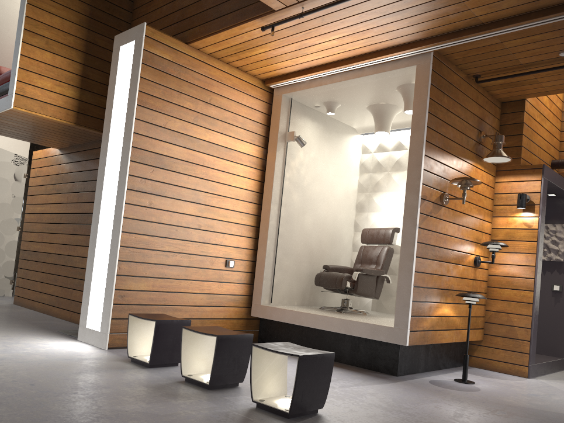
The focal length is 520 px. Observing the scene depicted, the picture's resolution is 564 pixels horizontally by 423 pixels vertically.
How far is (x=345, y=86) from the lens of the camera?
5.65 metres

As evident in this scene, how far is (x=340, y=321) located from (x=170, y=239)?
1877mm

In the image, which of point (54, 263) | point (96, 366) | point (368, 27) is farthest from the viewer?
point (54, 263)

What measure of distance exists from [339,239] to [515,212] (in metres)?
2.18

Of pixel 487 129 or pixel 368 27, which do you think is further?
pixel 487 129

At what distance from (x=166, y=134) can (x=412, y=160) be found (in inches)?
94.0

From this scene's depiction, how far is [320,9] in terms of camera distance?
424cm

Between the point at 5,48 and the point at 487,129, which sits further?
the point at 5,48

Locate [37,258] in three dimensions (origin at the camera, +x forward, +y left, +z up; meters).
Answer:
(7.13, 3.39, -0.65)

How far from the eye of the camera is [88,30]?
583 cm

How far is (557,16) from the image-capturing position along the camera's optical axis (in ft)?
13.1

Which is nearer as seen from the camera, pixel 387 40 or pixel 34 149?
pixel 387 40

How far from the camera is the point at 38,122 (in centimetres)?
572

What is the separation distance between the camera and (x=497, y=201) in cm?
594

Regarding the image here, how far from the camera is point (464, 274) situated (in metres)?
5.41

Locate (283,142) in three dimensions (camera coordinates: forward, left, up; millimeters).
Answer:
(6123, -14, 809)

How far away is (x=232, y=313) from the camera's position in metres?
5.76

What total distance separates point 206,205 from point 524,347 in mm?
3722

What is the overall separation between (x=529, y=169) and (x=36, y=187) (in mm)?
6507

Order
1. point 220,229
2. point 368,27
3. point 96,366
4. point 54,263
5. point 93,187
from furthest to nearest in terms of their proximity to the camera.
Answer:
point 54,263, point 93,187, point 220,229, point 368,27, point 96,366

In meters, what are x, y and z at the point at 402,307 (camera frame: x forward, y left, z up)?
(4.63, -1.09, -0.86)

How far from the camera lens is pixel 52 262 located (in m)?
6.78

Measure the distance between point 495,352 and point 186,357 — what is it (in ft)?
11.9
